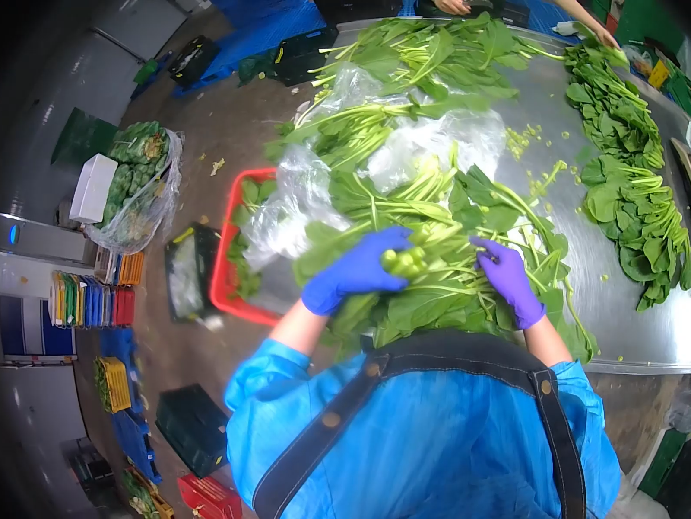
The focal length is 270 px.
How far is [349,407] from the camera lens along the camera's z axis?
20.5 cm

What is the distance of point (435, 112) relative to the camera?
1.841ft

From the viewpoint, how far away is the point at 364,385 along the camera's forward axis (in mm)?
228

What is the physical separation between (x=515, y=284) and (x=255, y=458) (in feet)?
1.29

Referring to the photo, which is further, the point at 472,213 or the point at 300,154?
the point at 300,154

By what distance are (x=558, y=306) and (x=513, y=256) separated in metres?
0.19

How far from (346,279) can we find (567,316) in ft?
1.61

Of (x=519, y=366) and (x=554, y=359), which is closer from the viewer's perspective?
(x=519, y=366)

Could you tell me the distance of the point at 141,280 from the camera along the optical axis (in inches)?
85.71

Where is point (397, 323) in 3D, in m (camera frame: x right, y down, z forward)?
(0.091, 0.112, 0.459)

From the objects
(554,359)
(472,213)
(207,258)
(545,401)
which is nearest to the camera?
(545,401)

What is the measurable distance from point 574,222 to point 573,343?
27.1 centimetres

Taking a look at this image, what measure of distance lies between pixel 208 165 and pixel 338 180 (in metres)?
1.85

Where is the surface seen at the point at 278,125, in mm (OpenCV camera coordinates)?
(-464, -921, 1622)

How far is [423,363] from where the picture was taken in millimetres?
241

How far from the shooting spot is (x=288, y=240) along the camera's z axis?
1.956 ft

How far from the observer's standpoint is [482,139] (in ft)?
1.64

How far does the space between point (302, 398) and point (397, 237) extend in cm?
23.8

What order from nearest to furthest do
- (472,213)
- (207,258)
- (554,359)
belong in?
1. (554,359)
2. (472,213)
3. (207,258)

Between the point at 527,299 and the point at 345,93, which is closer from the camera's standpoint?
the point at 527,299

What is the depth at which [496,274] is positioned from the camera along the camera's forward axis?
0.36 meters

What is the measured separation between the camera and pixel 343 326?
425 millimetres

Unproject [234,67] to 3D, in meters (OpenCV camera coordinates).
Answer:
(-1.078, -1.848, 1.905)
